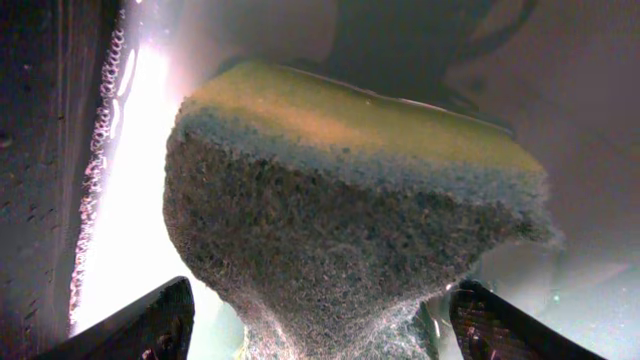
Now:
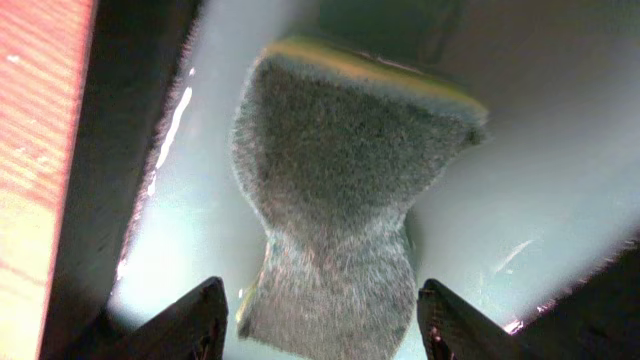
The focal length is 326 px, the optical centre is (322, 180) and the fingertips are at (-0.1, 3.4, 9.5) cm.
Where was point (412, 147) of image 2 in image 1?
[427, 245]
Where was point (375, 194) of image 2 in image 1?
[372, 303]
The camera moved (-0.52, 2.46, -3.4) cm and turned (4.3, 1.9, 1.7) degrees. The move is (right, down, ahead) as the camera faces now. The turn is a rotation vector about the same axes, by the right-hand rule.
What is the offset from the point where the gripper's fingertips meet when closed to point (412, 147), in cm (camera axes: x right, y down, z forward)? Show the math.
Match in image 1: (427, 245)
Lens distortion: small
Corrected for the turn = (427, 245) rotated by (-4.3, -1.9, -1.7) degrees = (419, 267)
Disparity in y = 267 − 147 = 120 px
Pixels from centre = 267 − 180 = 87 px
Depth = (focal length × move down − pixels from centre × move ahead) / disparity = (326 × 2.46 − 87 × (-3.4)) / 120 = (801.96 − (-295.8)) / 120 = 1097.76 / 120 = 9.1 cm
Right of the camera = (x − centre x) × depth / focal length = (412 − 322) × 9.1 / 326 = 2.5 cm
Down from the camera = (y − centre y) × depth / focal length = (147 − 180) × 9.1 / 326 = -0.9 cm
Offset = (right, down, depth) − fingertips = (2.5, -0.9, 9.1) − (-0.1, 3.4, 9.5) = (2.6, -4.3, -0.4) cm
Between the fingers? no
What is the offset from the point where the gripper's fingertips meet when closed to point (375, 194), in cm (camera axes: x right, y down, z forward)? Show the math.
Match in image 1: (372, 303)
Lens distortion: small
Corrected for the turn = (372, 303) rotated by (-4.3, -1.9, -1.7) degrees = (366, 330)
Disparity in y = 330 − 194 = 136 px
Pixels from centre = 330 − 180 = 150 px
Depth = (focal length × move down − pixels from centre × move ahead) / disparity = (326 × 2.46 − 150 × (-3.4)) / 136 = (801.96 − (-510)) / 136 = 1311.96 / 136 = 9.6 cm
Right of the camera = (x − centre x) × depth / focal length = (375 − 322) × 9.6 / 326 = 1.6 cm
Down from the camera = (y − centre y) × depth / focal length = (194 − 180) × 9.6 / 326 = 0.4 cm
Offset = (right, down, depth) − fingertips = (1.6, 0.4, 9.6) − (-0.1, 3.4, 9.5) = (1.7, -3.0, 0.1) cm
Between the fingers? no
